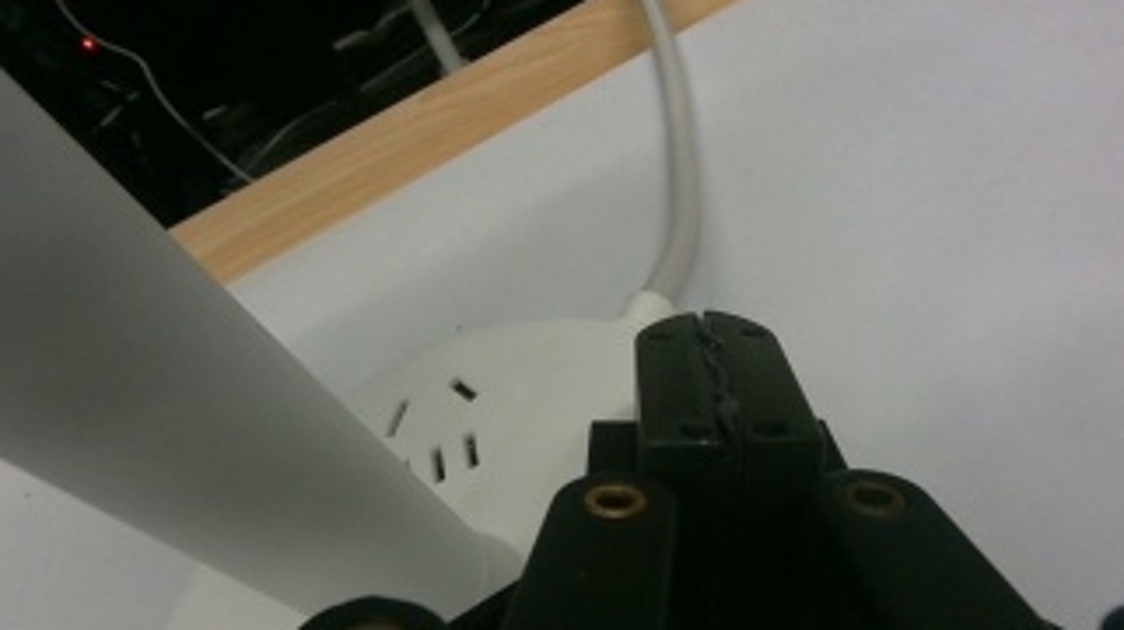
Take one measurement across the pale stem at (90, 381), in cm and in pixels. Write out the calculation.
True size ~ 2.2 cm
Endpoints: (13, 464), (198, 268)
Apparent size = sqrt((198 - 13)**2 + (464 - 268)**2) = 270 px
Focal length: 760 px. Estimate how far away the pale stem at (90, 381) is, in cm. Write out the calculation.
Distance = focal length * true size / apparent size = 760 * 2.2 / 270 = 6.2 cm
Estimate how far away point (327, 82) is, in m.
1.720
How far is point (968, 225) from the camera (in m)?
0.168
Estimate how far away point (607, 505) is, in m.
0.071
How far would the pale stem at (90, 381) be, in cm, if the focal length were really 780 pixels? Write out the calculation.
Distance = focal length * true size / apparent size = 780 * 2.2 / 270 = 6.4 cm
